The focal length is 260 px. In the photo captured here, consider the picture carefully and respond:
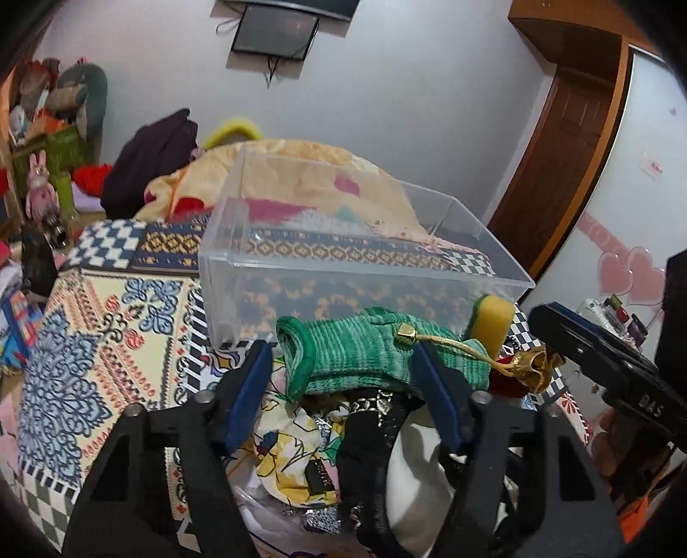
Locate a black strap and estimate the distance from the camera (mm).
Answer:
[369,458], 85 mm

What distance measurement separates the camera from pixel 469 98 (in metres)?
1.397

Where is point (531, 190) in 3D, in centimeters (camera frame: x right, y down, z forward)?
(154.6, -71.4, 168.8)

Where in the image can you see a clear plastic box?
(344,275)

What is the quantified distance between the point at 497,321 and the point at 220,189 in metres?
0.629

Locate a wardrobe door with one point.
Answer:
[636,215]

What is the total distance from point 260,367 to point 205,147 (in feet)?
5.110

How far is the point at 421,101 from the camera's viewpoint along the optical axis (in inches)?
54.04

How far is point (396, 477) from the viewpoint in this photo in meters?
0.085

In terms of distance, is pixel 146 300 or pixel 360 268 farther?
pixel 146 300

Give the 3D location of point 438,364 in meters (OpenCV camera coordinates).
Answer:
(0.035, 0.033, 0.090)

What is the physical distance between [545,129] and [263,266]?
2510 millimetres

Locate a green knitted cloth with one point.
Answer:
(369, 356)

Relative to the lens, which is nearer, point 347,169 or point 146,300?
point 146,300

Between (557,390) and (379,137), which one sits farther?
(379,137)

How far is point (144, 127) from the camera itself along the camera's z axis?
0.628 metres

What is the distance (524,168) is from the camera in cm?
174.9

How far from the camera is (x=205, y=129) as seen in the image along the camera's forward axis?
1.166 m

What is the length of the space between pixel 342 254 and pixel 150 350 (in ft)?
0.642

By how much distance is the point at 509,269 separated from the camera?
22.0 cm

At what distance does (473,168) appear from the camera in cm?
181.8
